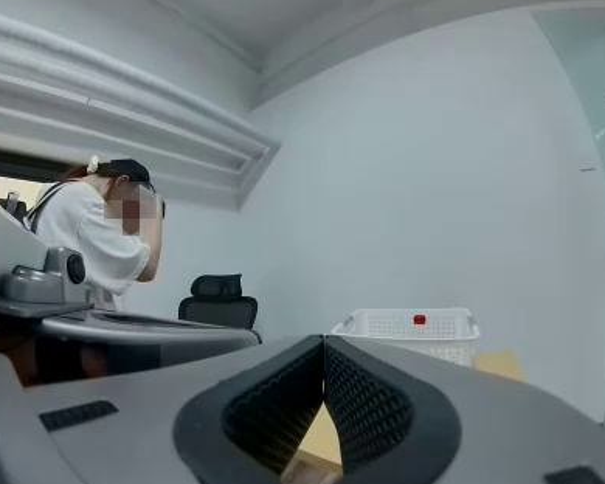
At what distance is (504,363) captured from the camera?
0.571 meters

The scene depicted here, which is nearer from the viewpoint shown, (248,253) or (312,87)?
(312,87)

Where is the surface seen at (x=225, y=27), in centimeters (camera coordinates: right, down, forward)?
(-73.4, -184.3, 154.8)

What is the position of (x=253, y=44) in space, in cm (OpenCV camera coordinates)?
(-51.2, -183.0, 176.2)

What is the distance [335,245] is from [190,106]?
1159mm

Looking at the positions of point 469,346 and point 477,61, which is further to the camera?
point 477,61

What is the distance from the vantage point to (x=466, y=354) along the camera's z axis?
41.1cm

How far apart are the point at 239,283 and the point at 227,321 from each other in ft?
0.750

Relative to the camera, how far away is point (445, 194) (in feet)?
3.355

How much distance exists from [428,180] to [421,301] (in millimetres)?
631

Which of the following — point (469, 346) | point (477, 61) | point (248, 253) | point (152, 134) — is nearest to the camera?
point (469, 346)

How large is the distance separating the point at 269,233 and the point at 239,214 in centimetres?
36.5

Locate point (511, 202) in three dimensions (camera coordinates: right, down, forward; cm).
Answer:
(97.1, -16.6, 83.9)

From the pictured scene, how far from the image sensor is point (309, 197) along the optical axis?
149.9cm

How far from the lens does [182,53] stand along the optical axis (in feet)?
4.570

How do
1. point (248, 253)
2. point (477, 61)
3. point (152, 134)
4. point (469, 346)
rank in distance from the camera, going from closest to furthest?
1. point (469, 346)
2. point (477, 61)
3. point (152, 134)
4. point (248, 253)

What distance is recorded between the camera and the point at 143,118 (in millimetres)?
1205

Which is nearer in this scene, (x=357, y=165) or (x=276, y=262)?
(x=357, y=165)

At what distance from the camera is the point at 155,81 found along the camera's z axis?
937mm

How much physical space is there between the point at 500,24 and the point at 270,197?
1894 millimetres

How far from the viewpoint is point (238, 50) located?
1713mm

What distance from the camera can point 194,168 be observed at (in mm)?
1617

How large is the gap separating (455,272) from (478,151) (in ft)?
2.034
